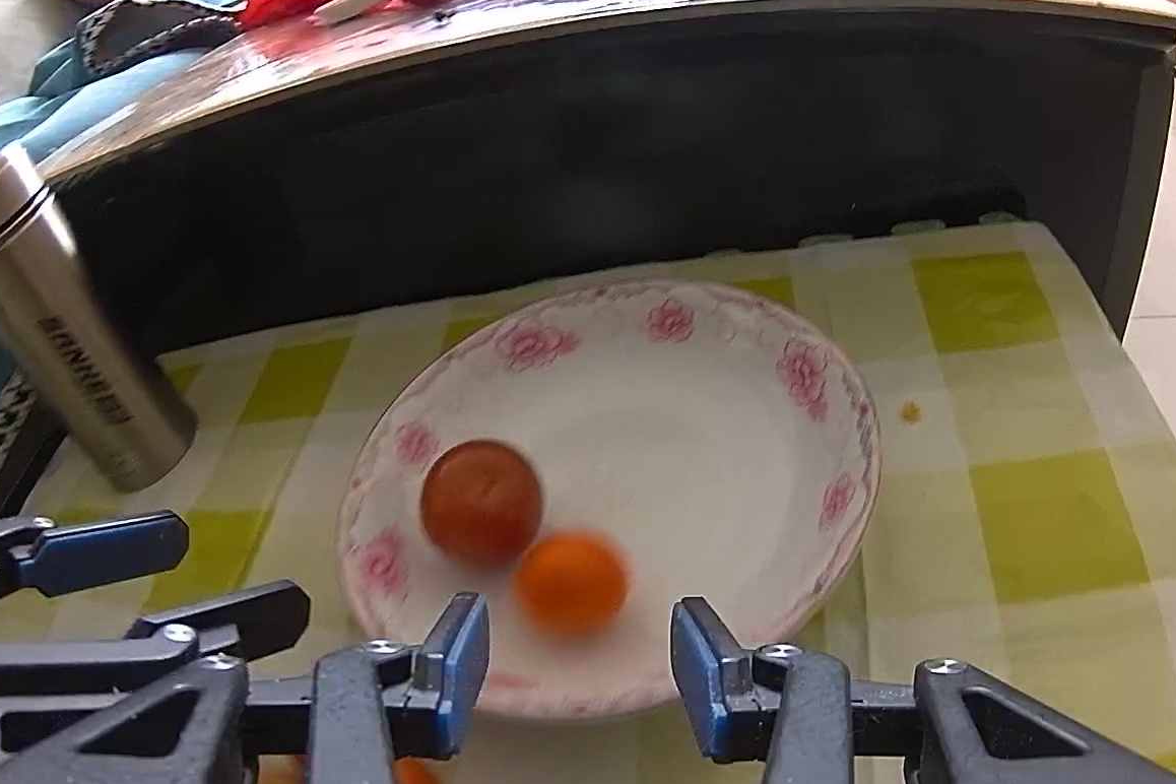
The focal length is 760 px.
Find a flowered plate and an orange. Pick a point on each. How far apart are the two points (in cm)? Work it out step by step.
Flowered plate: pixel (692, 421), depth ≈ 27.7 cm
Orange: pixel (573, 573), depth ≈ 21.3 cm
Gap in the image plane ≈ 6.2 cm
Depth gap = 27.7 - 21.3 = 6.4 cm
Total distance = sqrt(gap in the image plane^2 + depth gap^2) = sqrt(6.2^2 + 6.4^2) = 8.9 cm
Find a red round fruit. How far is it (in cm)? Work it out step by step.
Pixel: (482, 495)
Edges: (481, 440), (481, 566)
Size in the image = 566 - 440 = 126 px
Real size ≈ 4.1 cm
Distance from the camera = focal length * real size / size in the image = 760 * 4.1 / 126 = 24.7 cm
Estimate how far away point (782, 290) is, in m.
0.320
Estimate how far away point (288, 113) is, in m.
0.306
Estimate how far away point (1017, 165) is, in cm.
29.3
